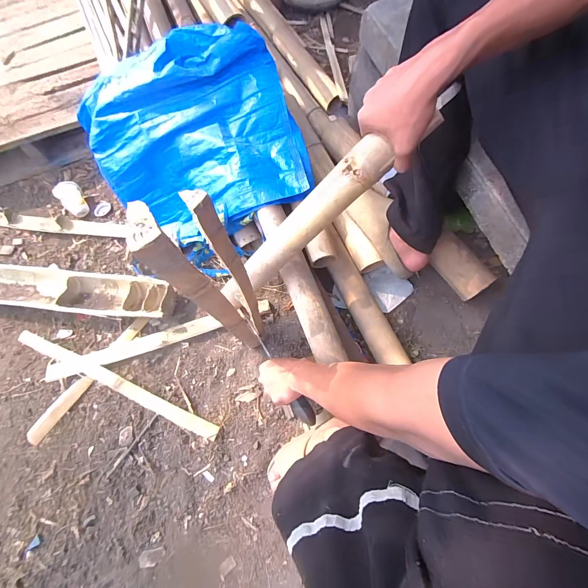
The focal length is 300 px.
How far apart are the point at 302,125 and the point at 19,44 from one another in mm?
1018

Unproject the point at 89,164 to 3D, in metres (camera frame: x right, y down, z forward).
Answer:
(-0.643, -0.407, 0.938)

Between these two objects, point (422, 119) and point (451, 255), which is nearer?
point (422, 119)

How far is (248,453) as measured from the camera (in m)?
0.623

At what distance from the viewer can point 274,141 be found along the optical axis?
665 mm

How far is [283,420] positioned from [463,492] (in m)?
0.510

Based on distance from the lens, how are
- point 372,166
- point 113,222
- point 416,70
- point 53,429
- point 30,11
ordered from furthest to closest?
point 30,11 → point 113,222 → point 53,429 → point 372,166 → point 416,70

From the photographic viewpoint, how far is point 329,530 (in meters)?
0.267

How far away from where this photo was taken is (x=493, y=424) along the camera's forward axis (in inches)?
6.44

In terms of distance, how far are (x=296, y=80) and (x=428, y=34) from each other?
1.841 ft

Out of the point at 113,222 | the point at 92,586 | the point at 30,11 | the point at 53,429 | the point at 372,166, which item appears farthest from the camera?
the point at 30,11

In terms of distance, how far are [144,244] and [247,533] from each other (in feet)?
2.042

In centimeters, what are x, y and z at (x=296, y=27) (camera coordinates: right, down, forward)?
(1.0, -97.9, 109.7)

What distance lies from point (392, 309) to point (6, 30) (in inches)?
61.94

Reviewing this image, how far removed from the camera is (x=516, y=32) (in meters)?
0.290

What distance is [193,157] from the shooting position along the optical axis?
2.231 ft

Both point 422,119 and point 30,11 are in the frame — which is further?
point 30,11

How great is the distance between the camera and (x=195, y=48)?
0.638 metres

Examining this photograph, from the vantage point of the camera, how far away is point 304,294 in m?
0.569

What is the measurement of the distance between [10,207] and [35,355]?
48.1 cm

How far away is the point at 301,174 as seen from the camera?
63.7 cm

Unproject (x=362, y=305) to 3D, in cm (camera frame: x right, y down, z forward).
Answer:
(14.9, 2.5, 64.5)

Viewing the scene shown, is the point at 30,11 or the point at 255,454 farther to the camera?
the point at 30,11
